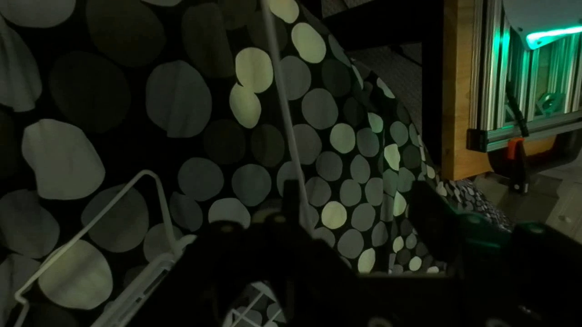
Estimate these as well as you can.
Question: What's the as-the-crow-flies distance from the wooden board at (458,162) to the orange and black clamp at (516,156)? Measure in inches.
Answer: 3.8

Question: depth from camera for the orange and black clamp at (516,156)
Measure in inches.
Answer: 23.1

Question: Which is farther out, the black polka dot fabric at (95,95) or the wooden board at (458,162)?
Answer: wooden board

